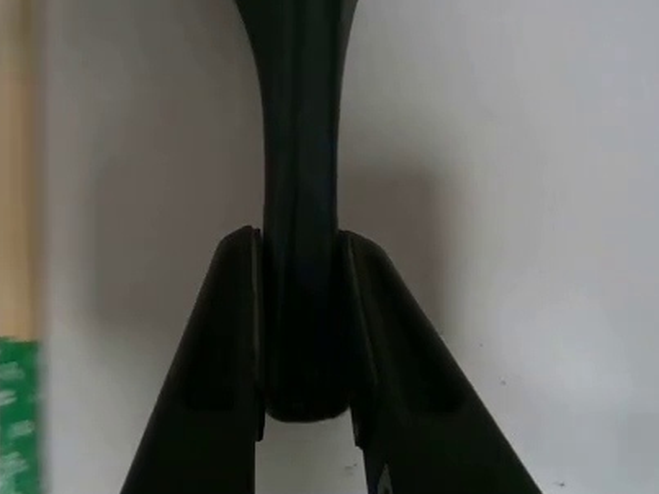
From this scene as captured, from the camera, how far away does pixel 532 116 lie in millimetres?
152

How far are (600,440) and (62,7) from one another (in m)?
0.189

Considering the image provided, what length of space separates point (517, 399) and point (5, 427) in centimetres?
14.1

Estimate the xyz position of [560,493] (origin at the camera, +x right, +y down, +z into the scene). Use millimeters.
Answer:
(62, 67, 152)

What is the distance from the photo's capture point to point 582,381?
0.500 ft

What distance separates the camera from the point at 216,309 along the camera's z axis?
100mm

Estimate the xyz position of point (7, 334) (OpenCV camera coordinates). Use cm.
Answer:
(-8.8, 2.4, 13.6)

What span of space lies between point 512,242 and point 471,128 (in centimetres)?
3.3

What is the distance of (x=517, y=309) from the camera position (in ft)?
0.494

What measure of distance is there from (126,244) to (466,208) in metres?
0.092

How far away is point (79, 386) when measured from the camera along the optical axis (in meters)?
0.139

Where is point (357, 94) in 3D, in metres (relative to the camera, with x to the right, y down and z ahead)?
(0.007, -0.041, 0.147)

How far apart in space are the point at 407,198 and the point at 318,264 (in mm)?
40

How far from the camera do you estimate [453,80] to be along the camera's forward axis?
15.0 centimetres

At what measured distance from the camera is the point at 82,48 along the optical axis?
0.141 metres

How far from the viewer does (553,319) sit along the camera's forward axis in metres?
0.152

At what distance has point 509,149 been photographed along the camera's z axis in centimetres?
15.1

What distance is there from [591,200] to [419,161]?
0.047m
